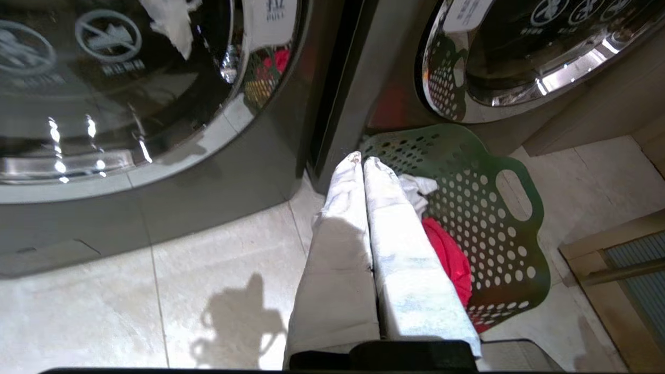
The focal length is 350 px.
Please determine whether the basket at 484,208 is closer to the camera than the spot at pixel 538,312. Answer yes or no.

yes

Report the depth value at the spot at pixel 602,196. Report lengths in mm.

Approximately 1093 millimeters.

In this picture, how far from the camera is the spot at pixel 189,224? Report lengths in mm.

Depth: 735 millimeters.

What distance separates the spot at pixel 645,171 from the camera? Report lengths in mm.

It's roughly 1189 millimeters from the lens.

The basket at 484,208 from the spot at pixel 602,196, distance? Report lengths in mm.

It's about 669 millimeters.

Who is nearer to the camera, the spot at pixel 627,194 or the spot at pixel 42,248?

The nearer one is the spot at pixel 42,248.

Distance of the spot at pixel 631,229 from the lens? Report lengths in mm.

It's 782 millimeters away.

